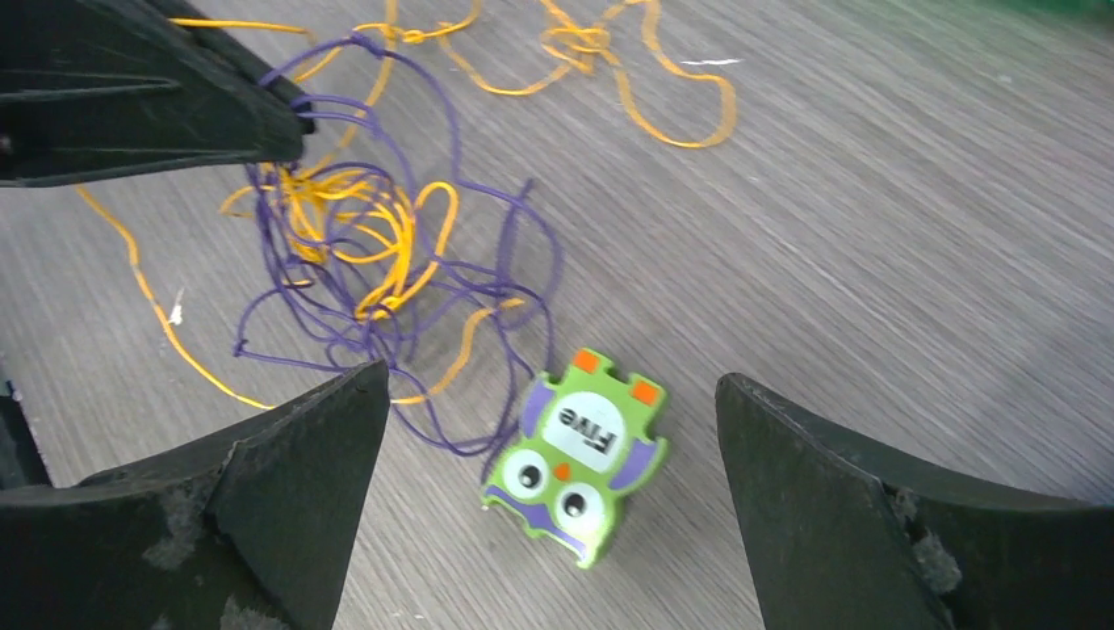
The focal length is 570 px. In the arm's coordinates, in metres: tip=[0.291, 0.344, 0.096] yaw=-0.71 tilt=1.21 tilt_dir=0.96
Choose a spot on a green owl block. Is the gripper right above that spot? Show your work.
Green owl block: at (586, 456)
Where the gripper would land: (594, 414)
Error right in the image ≈ -0.003 m
Error up in the image ≈ -0.015 m
Image right, in the arm's axes = (cos(yaw), sin(yaw)) = (cos(-0.71), sin(-0.71)) = (0.758, -0.652)
Image up, in the arm's axes = (-sin(yaw), cos(yaw)) = (0.652, 0.758)
Move = error right × image right + error up × image up = -0.003 × (0.758, -0.652) + (-0.015) × (0.652, 0.758) = (-0.012, -0.009) m
Target = tip + move = (0.291, 0.344) + (-0.012, -0.009) = (0.279, 0.335) m
Distance to move = √((-0.012)² + (-0.009)²) = 0.015 m
Lined up (within 0.02 m)? 0.015 < 0.02, so yes
